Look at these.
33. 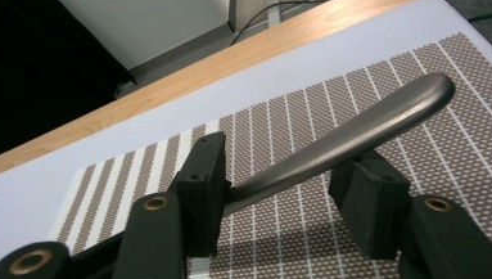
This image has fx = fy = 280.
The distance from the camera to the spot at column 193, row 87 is 11 inches.
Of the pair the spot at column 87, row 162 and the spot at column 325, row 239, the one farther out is the spot at column 87, row 162.
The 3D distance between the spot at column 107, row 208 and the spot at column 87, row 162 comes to 3 inches.
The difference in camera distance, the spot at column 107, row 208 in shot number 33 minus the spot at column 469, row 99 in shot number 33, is 3 inches.
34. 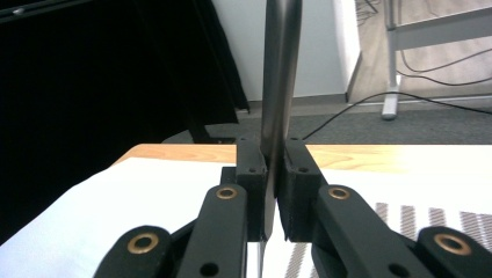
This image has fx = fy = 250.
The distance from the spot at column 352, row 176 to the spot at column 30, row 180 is 47 inches.
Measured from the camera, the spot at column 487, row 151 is 12 inches away.
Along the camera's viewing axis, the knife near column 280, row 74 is 3 inches out.
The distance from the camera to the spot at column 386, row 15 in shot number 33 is 7 inches.
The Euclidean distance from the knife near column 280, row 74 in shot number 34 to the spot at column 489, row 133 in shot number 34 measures 58 inches.
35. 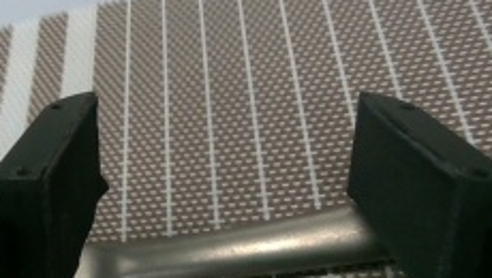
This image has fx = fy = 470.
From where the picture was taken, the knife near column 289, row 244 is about 4 inches away.
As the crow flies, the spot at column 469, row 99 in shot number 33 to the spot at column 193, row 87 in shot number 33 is 9 inches.
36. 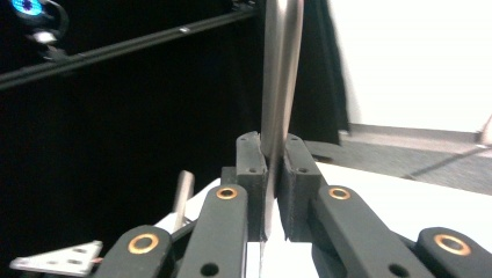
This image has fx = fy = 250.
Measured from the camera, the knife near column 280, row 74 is 3 inches away.
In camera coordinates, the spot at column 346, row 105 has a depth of 77 inches.
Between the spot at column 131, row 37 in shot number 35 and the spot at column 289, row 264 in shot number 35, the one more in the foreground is the spot at column 289, row 264 in shot number 35.
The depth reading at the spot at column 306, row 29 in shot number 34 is 62 inches.
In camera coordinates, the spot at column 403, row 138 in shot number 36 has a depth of 68 inches.
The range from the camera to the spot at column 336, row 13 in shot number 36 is 67 inches.
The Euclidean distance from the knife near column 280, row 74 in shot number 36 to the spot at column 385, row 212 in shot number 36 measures 16 inches.
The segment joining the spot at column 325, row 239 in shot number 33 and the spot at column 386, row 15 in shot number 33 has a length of 6 inches.
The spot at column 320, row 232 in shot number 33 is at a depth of 5 inches.
